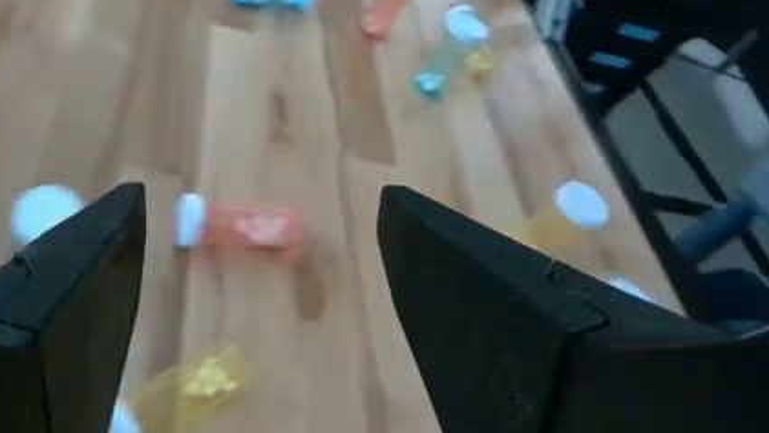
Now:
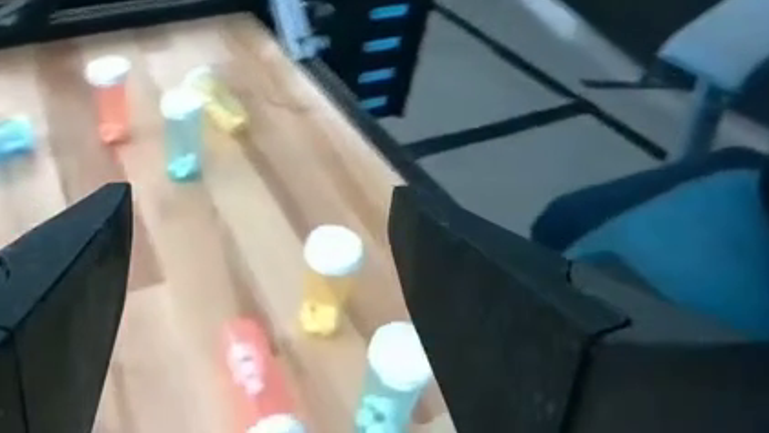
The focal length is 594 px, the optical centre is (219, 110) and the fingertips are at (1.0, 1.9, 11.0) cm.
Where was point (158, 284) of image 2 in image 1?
[391, 166]
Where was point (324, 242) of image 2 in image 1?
[573, 195]
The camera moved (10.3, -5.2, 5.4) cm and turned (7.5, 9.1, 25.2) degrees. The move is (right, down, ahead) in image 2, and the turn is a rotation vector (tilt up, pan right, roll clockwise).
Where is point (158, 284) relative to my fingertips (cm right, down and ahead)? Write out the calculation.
In image 1: (391, 166)
Lens distortion: small
With the camera's turn undone = (391, 166) rotated by (-7.5, -9.1, -25.2) degrees = (321, 183)
Shift in x = 321 - 158 = 163 px
Pixels from centre = 321 - 219 = 102 px
Depth = (focal length * move right - pixels from centre * move ahead) / shift = (594 * 10.3 - 102 * 5.4) / 163 = (6118.2 - 550.8) / 163 = 5567.4 / 163 = 34.2 cm
Right of the camera = (x - centre x) * depth / focal length = (158 - 219) * 34.2 / 594 = -3.5 cm
Down from the camera = (y - centre y) * depth / focal length = (284 - 110) * 34.2 / 594 = 10.0 cm
Offset = (right, down, depth) - fingertips = (-3.5, 10.0, 34.2) - (1.0, 1.9, 11.0) = (-4.5, 8.1, 23.2) cm
Between the fingers? no
